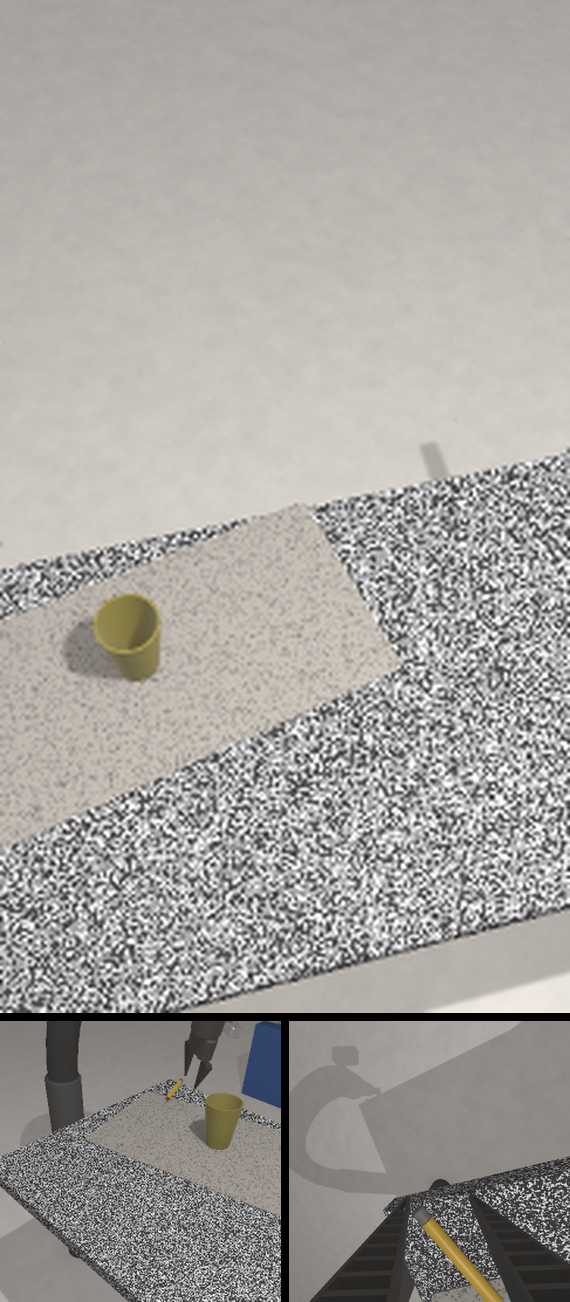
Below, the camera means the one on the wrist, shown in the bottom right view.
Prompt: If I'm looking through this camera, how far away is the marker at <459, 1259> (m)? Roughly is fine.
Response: 0.15 m

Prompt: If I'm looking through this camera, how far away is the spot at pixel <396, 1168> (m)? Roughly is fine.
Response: 0.89 m

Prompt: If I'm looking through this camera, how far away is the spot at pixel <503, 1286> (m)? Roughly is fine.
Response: 0.16 m

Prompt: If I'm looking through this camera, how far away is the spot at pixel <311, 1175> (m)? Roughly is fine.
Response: 1.05 m

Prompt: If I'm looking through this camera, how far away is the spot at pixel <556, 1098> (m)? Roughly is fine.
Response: 0.64 m

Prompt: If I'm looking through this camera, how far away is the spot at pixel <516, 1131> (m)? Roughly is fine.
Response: 0.70 m

